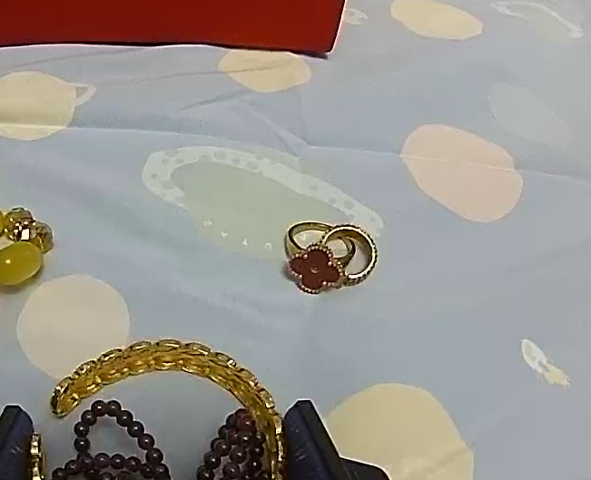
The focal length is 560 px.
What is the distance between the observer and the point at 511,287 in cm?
16.9

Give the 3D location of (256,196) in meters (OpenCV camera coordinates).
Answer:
(-0.012, -0.013, 0.170)

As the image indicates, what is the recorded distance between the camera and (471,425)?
0.139 m

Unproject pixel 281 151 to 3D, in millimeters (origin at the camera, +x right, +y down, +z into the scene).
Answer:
(-4, -29, 184)

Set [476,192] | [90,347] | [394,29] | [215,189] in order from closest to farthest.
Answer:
[90,347] → [215,189] → [476,192] → [394,29]

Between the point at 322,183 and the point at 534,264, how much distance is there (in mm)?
76

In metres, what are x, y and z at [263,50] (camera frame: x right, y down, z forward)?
(-0.010, -0.075, 0.216)

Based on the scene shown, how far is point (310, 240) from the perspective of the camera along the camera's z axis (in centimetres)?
16.4

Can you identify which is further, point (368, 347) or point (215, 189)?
point (215, 189)

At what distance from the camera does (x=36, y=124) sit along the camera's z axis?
0.171 meters

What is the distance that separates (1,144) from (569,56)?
284 mm

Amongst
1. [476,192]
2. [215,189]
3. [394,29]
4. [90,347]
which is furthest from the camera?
[394,29]

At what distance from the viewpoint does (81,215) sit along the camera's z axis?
154 millimetres

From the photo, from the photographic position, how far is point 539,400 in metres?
0.147

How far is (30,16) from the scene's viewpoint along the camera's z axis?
18.5cm

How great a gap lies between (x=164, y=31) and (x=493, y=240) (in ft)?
0.462

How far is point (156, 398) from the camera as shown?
128mm

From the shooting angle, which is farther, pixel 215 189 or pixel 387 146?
pixel 387 146

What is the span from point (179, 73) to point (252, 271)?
87mm

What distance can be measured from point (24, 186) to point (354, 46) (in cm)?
14.7

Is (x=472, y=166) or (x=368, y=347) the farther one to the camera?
(x=472, y=166)

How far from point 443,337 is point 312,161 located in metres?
0.070

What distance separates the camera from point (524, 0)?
0.309 meters
